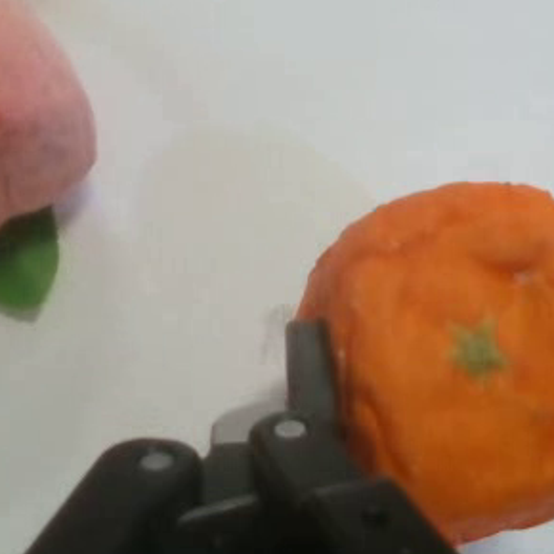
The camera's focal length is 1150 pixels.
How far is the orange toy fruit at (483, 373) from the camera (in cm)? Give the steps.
Real size ≈ 5.2 cm
Edges: (414, 196), (541, 521)
Size in pixels = √((541 − 414)² + (521 − 196)²) = 349 px
Depth = focal length × real size / size in pixels = 1150 × 5.2 / 349 = 17.1 cm
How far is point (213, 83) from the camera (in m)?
0.303
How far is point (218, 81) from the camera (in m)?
0.303
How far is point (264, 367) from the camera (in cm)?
27.4
